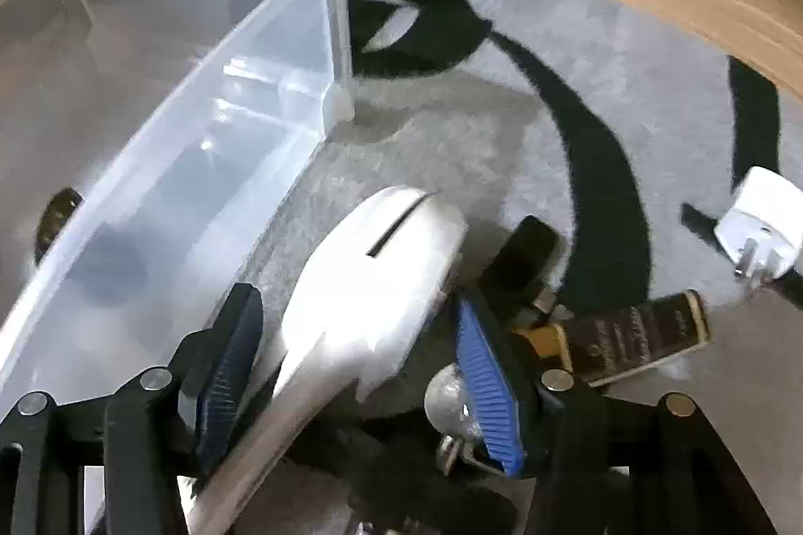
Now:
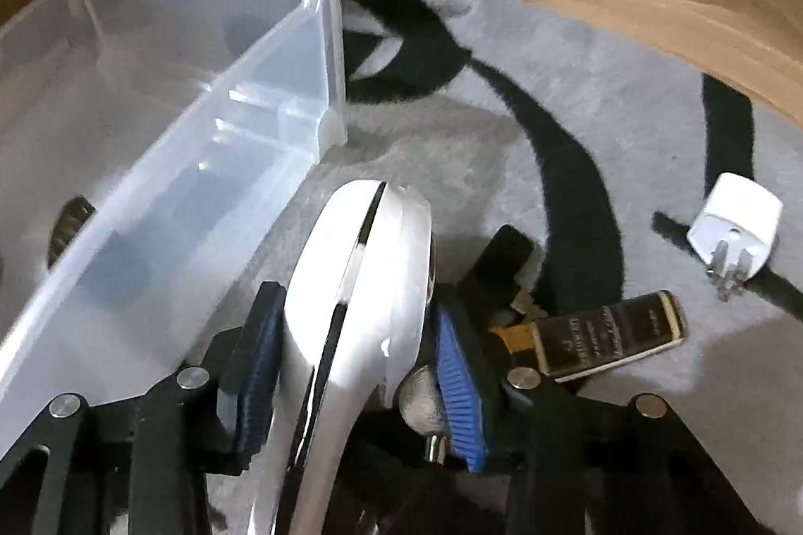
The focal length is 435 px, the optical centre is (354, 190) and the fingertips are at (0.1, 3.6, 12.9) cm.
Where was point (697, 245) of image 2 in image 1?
[724, 242]
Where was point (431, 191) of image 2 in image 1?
[450, 176]
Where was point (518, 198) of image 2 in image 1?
[543, 186]
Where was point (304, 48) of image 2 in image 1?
[306, 17]
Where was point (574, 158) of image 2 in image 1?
[600, 143]
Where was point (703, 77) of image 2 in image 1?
[730, 60]
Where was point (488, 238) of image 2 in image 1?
[510, 230]
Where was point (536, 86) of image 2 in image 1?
[560, 63]
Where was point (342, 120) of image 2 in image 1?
[349, 95]
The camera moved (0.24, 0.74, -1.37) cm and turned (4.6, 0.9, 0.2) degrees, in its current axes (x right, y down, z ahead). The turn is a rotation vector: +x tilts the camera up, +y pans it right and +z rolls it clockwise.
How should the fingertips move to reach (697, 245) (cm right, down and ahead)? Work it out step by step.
Match in image 1: (724, 242)
Lens distortion: large, but it has little effect on this depth
Corrected for the turn = (724, 242) rotated by (-4.6, -0.9, -0.2) degrees = (717, 276)
Shift in y = 276 - 245 = 31 px
Pixels from centre = 276 - 190 = 86 px
Depth = (focal length · move down - pixels from centre · move ahead) / shift = (435 · 0.74 - 86 · (-1.37)) / 31 = (321.9 - (-117.82)) / 31 = 439.72 / 31 = 14.2 cm
Right of the camera ≈ 14.6 cm
Down from the camera ≈ 2.4 cm
Offset = (right, down, depth) - fingertips = (14.6, 2.4, 14.2) - (0.1, 3.6, 12.9) = (14.5, -1.2, 1.3) cm
If I closed now, would that point be between the fingertips? no
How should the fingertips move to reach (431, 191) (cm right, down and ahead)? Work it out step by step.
Match in image 1: (450, 176)
Lens distortion: small
Corrected for the turn = (450, 176) rotated by (-4.6, -0.9, -0.2) degrees = (443, 211)
Shift in y = 211 - 191 = 20 px
Pixels from centre = 211 - 190 = 21 px
Depth = (focal length · move down - pixels from centre · move ahead) / shift = (435 · 0.74 - 21 · (-1.37)) / 20 = (321.9 - (-28.77)) / 20 = 350.67 / 20 = 17.5 cm
Right of the camera = (x - centre x) · depth / focal length = (431 - 354) · 17.5 / 435 = 3.1 cm
Down from the camera = (y - centre y) · depth / focal length = (191 - 190) · 17.5 / 435 = 0.0 cm
Offset = (right, down, depth) - fingertips = (3.1, 0.0, 17.5) - (0.1, 3.6, 12.9) = (3.0, -3.6, 4.6) cm
If I closed now, would that point be between the fingertips? no
